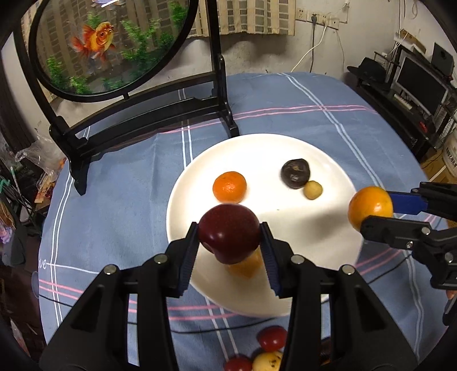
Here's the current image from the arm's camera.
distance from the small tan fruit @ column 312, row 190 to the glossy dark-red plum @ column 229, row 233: 0.164 metres.
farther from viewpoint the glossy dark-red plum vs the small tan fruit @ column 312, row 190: The small tan fruit.
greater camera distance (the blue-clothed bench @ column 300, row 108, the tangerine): The blue-clothed bench.
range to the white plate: 0.234 metres.
